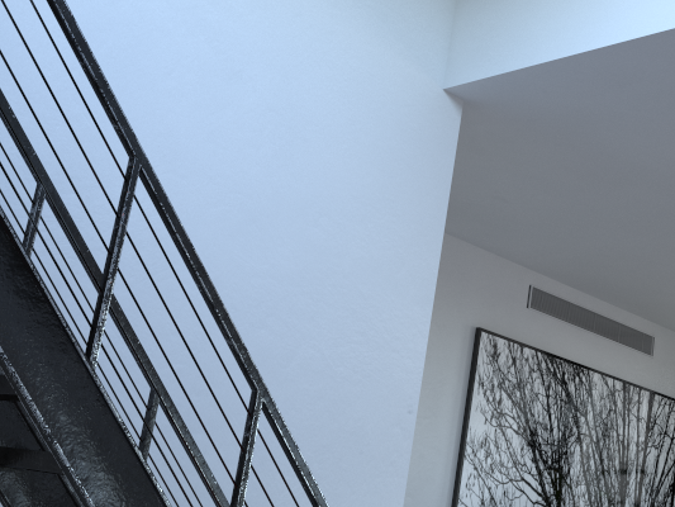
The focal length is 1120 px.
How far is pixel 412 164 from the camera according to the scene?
4.96 metres

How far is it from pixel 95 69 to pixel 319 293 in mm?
1789

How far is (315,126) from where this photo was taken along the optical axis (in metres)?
4.61

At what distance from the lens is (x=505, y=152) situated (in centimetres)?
577

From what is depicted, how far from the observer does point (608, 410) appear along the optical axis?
8.33 meters

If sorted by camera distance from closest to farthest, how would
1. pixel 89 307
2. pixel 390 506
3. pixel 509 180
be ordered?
pixel 89 307 < pixel 390 506 < pixel 509 180

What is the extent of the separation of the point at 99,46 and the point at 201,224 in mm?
747

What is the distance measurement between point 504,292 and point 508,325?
229 millimetres

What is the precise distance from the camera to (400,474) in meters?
4.77

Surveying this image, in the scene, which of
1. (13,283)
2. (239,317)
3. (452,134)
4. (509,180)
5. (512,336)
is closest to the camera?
(13,283)

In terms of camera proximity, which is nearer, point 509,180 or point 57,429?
point 57,429

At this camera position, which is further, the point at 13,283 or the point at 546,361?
the point at 546,361

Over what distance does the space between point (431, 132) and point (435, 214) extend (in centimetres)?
37

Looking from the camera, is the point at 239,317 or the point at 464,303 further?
the point at 464,303

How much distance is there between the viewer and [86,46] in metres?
2.98

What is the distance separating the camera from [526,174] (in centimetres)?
604

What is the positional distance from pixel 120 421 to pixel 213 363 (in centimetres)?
124

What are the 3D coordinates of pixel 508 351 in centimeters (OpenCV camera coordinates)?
(117, 67, 766)

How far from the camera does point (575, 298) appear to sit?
824 centimetres

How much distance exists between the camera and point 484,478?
24.3ft

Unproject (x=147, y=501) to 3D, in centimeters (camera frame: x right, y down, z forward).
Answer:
(-51, 66, 301)

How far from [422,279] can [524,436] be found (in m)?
3.11

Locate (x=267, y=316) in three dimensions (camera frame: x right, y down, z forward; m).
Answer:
(-0.27, 0.24, 4.38)
